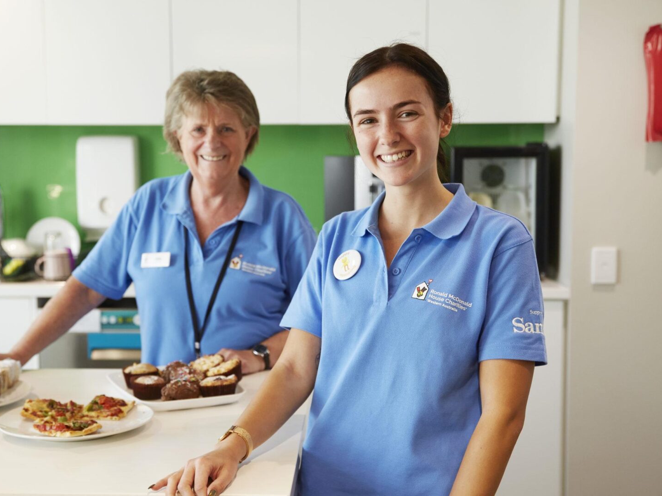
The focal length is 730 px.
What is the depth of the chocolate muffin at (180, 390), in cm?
148.8
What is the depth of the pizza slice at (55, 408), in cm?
138.9
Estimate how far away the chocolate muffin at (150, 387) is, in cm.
150.1
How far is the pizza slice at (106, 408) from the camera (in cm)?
139.1
